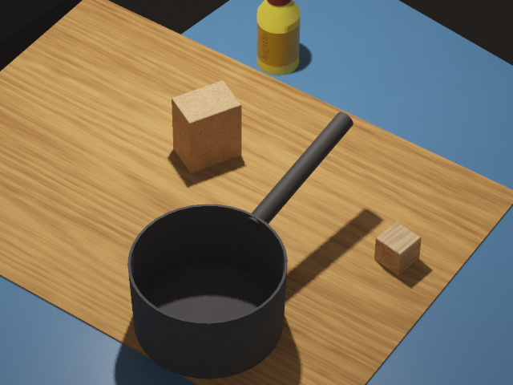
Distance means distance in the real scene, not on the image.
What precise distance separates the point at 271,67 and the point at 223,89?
15.0cm

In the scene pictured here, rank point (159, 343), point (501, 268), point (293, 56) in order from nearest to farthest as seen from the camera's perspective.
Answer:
point (159, 343) → point (501, 268) → point (293, 56)

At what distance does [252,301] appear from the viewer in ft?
6.910

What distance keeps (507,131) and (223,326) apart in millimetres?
519

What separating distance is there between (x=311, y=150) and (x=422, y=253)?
0.178 metres

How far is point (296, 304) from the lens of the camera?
210.9 centimetres

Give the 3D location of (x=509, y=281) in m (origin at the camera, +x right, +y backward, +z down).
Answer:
(0.283, -2.137, 0.099)

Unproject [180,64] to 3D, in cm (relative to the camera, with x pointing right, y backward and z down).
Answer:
(-9.5, -238.0, -16.0)

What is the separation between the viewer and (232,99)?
2215 millimetres

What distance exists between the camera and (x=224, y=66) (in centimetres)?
237.8

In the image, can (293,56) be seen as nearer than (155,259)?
No

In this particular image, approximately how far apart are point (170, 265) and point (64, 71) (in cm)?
36.3

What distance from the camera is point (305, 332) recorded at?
2.082 metres

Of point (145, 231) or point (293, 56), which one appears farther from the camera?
point (293, 56)

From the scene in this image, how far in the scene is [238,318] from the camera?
197.1 centimetres

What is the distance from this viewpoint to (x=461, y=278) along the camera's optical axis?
213.9 cm

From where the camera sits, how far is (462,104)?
2.336 meters
